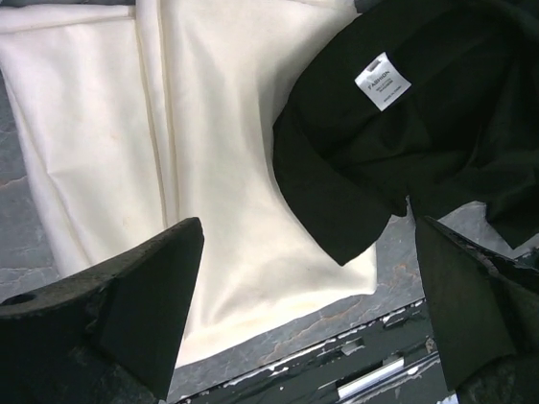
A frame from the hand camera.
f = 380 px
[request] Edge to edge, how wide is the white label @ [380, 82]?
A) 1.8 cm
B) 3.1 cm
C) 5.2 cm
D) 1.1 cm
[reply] B
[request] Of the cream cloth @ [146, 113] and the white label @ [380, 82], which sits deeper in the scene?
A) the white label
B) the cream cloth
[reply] A
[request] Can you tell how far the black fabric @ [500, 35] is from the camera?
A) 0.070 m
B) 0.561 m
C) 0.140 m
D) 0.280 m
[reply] D
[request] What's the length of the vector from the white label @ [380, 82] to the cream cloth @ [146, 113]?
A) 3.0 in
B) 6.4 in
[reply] B
